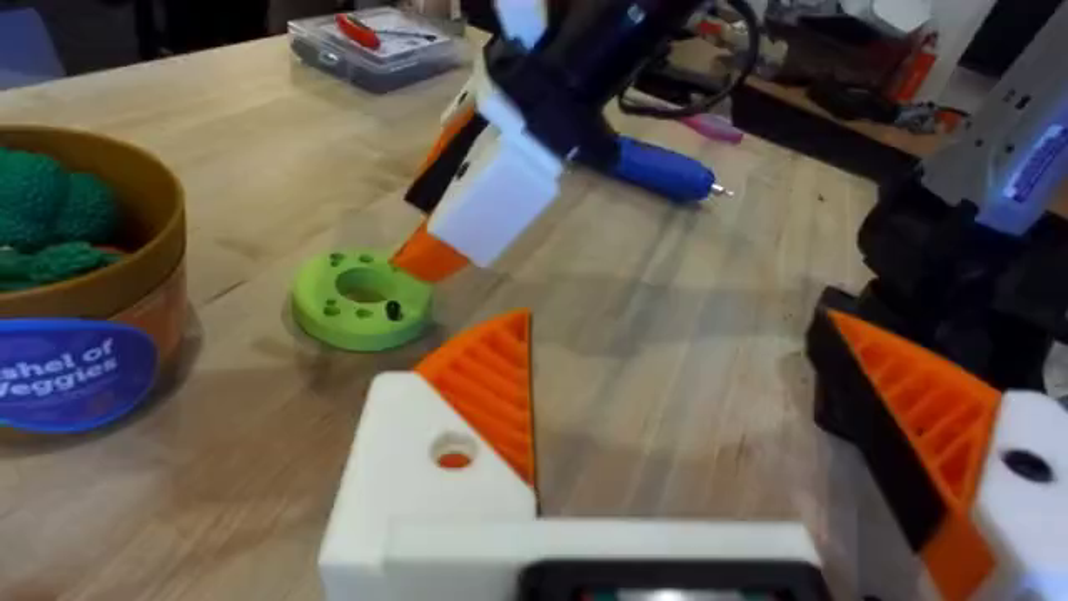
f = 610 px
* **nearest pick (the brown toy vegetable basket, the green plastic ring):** the brown toy vegetable basket
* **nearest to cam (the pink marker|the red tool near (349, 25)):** the red tool
